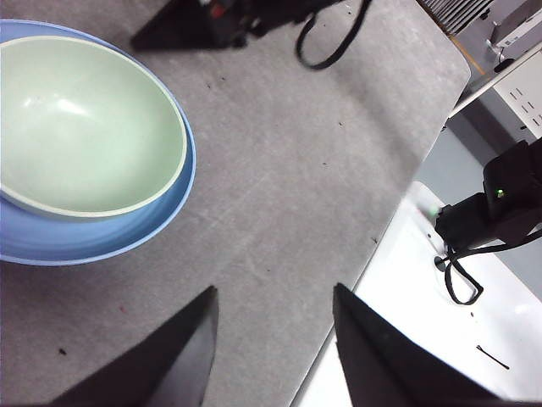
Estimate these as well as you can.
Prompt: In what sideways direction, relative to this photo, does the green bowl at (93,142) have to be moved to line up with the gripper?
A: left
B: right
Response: B

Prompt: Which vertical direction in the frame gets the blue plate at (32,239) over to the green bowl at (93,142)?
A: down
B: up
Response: B

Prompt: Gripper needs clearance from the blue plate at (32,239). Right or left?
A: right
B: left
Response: A

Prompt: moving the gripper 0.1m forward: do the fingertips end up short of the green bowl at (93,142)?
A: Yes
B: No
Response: A

